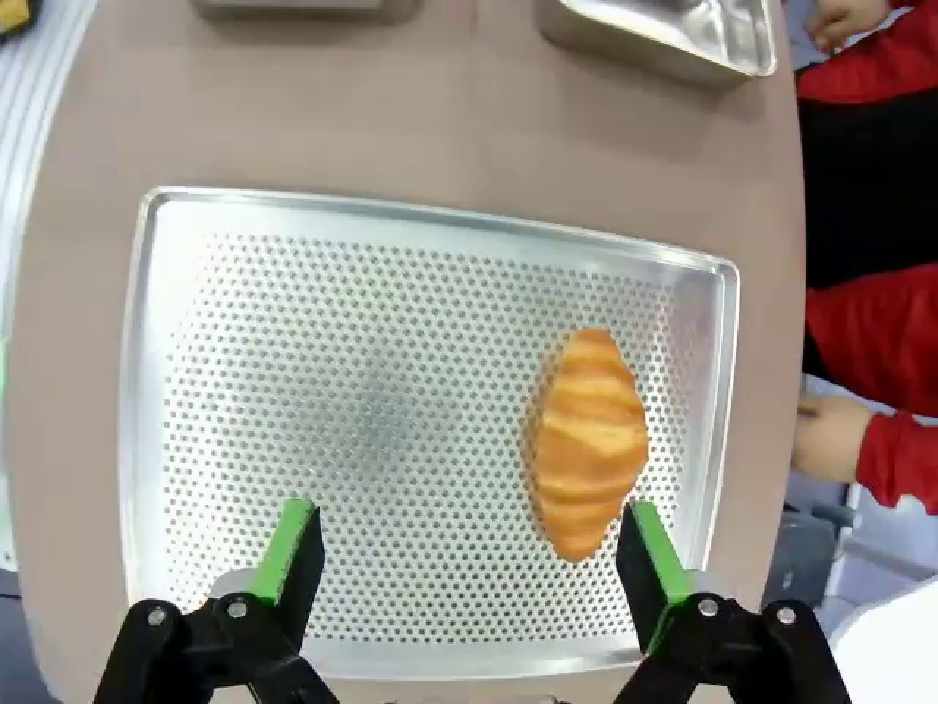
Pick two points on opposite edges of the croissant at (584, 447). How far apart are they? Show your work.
Physical size: about 12.0 cm
Endpoints: (549, 540), (620, 357)
Size in the image = sqrt((620 - 549)^2 + (540 - 357)^2) = 196 px
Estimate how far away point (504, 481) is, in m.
0.330
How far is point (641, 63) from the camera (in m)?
0.333
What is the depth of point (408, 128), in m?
0.317
